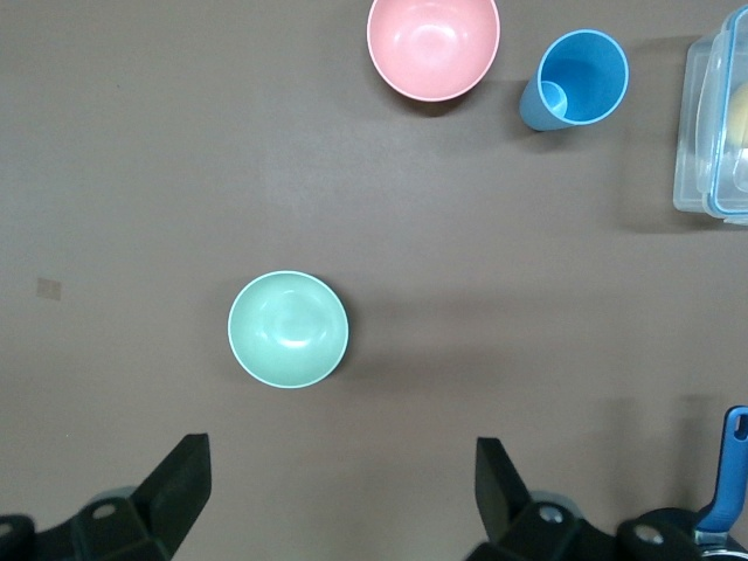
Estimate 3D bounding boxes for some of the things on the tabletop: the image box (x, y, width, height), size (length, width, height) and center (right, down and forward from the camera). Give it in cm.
- blue cup: [520, 29, 109, 102]; [8.4, 8.2, 10.1]; [19.4, -19.6, 46.5] cm
- mint green bowl: [228, 271, 120, 117]; [13.1, 13.1, 4.3]; [-9.8, 5.5, 53.8] cm

